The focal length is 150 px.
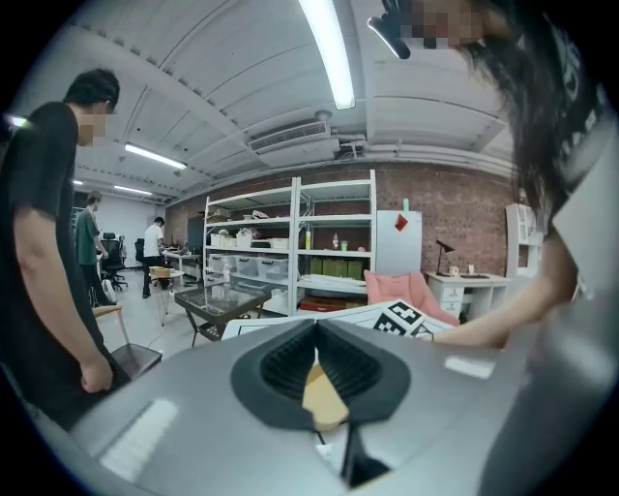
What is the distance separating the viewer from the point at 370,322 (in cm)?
55.2

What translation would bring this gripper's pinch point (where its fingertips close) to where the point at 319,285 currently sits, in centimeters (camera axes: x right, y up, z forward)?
(7.4, -41.5, 172.1)

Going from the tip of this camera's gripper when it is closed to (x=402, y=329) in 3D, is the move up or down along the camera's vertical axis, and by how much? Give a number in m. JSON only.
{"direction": "down", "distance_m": 0.077}

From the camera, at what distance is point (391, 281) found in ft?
4.406

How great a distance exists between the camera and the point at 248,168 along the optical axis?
3165mm

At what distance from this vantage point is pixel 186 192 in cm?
407.1

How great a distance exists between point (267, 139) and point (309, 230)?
1650 millimetres

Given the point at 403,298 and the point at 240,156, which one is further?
the point at 240,156

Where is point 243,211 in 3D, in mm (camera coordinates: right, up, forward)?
(-1594, 844, 3086)

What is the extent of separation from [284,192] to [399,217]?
158.6cm

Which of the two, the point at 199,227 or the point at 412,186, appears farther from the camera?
the point at 199,227

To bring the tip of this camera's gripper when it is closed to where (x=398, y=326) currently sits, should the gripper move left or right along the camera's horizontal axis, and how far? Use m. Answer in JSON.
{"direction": "right", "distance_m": 0.132}

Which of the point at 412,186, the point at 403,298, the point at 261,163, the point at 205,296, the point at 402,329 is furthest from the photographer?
the point at 261,163

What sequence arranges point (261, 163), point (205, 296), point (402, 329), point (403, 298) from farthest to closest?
point (261, 163)
point (403, 298)
point (205, 296)
point (402, 329)

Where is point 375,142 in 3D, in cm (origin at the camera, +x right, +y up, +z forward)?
(110.7, 187.8, 214.4)

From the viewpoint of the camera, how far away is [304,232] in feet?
8.301

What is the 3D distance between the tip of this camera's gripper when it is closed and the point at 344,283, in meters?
1.794

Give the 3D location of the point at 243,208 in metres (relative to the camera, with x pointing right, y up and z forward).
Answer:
(-1.586, 0.905, 3.061)

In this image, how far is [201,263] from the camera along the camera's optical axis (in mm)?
3314

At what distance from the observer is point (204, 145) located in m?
2.098

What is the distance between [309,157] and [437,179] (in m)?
2.234

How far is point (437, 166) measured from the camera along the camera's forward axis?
6.136ft

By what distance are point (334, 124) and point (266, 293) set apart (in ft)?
8.228

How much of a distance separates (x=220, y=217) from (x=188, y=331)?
2065mm

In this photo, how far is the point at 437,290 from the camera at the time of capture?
5.122 ft

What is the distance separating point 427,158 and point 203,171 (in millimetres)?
4947

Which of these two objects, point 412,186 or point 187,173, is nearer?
point 412,186
